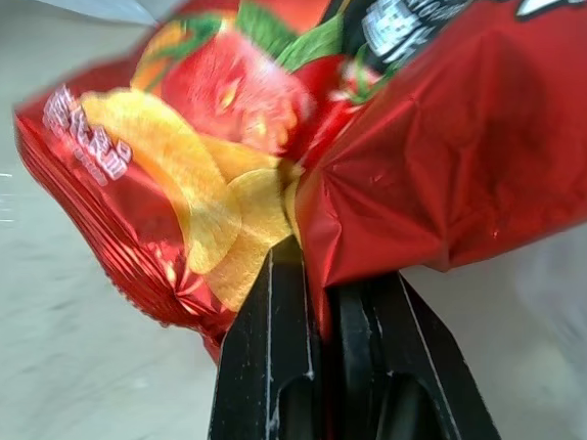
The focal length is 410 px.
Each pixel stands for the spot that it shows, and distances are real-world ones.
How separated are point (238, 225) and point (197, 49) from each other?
0.048 m

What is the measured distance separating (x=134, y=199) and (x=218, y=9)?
0.054m

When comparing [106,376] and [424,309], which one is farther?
[106,376]

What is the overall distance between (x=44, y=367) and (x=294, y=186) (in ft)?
0.338

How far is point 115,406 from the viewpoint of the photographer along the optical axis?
121 millimetres

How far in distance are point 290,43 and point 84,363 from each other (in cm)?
11.5

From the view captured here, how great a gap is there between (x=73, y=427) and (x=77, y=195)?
0.072 metres

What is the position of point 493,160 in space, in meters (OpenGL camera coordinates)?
(0.033, 0.010, -0.067)

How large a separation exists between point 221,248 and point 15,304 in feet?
0.292

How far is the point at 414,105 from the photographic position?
0.216 feet

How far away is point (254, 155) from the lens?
9.7 cm

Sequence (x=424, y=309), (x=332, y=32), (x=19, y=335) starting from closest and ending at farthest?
(x=424, y=309)
(x=332, y=32)
(x=19, y=335)

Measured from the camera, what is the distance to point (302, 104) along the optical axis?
95mm

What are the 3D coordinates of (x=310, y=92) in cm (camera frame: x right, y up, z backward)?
(0.4, 3.0, -9.4)

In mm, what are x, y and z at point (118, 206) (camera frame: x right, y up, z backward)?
(-45, 4, -103)

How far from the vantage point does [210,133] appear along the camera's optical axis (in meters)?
0.100

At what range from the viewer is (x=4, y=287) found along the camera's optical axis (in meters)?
0.137

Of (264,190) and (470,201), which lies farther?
(264,190)

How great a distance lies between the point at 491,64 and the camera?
0.063 meters

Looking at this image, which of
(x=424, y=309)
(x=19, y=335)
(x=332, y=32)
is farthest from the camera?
(x=19, y=335)

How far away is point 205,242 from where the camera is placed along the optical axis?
0.099 m

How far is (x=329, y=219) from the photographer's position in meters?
0.069

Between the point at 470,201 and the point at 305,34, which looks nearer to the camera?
the point at 470,201
